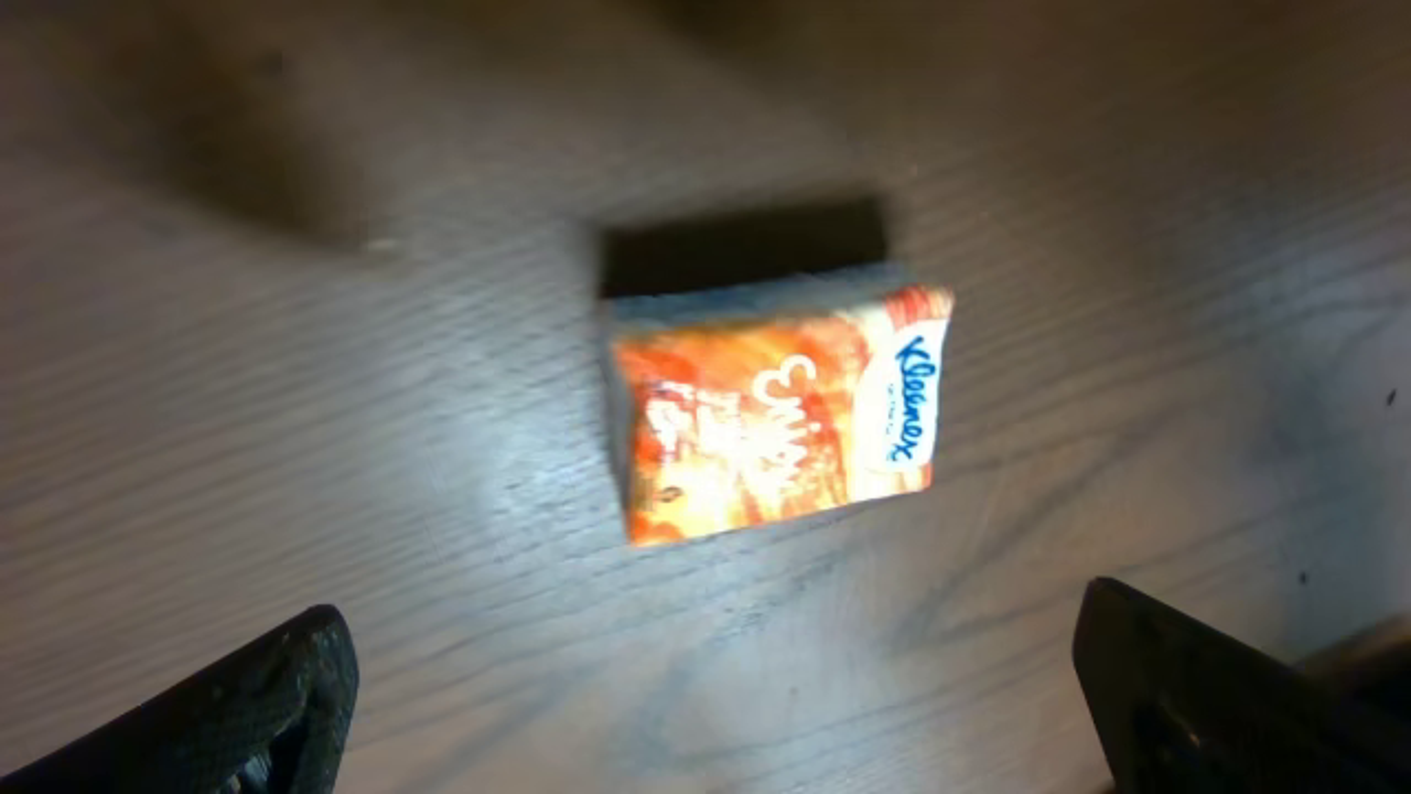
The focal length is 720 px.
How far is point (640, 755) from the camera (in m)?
0.22
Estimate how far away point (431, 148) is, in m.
0.14
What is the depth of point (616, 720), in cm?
21.5
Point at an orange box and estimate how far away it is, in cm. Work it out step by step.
Position in the image: (785, 404)
Edges: (631, 442), (937, 388)
Size in the image = sqrt((937 - 631)^2 + (442 - 388)^2) = 311 px
Physical size: about 6.8 cm
Distance from the camera = focal length * physical size / size in the image = 720 * 6.8 / 311 = 15.7 cm
